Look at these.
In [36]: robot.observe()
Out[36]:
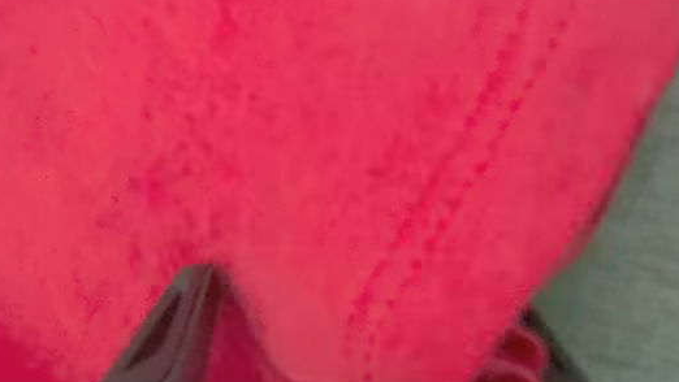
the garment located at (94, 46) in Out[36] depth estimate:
4.4 in
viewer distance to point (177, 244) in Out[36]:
4.3 in
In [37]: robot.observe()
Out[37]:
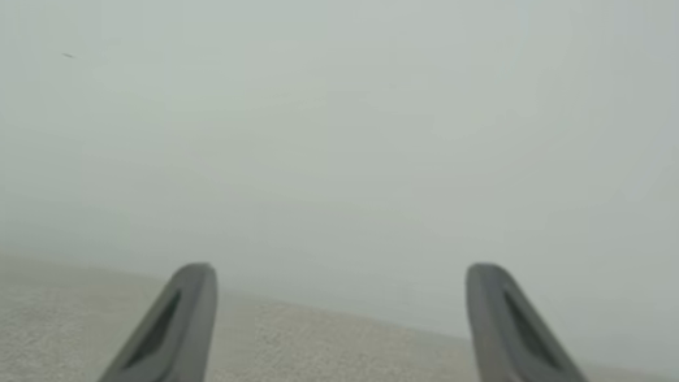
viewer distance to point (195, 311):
3.6 in
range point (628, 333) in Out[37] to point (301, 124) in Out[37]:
14.4 in
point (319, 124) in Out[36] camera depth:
3.9 in
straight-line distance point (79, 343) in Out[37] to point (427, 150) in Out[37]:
13.3 in
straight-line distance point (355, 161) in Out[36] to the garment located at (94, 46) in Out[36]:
2.1 in
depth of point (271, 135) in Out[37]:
25.1 in
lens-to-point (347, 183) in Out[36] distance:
3.8 in
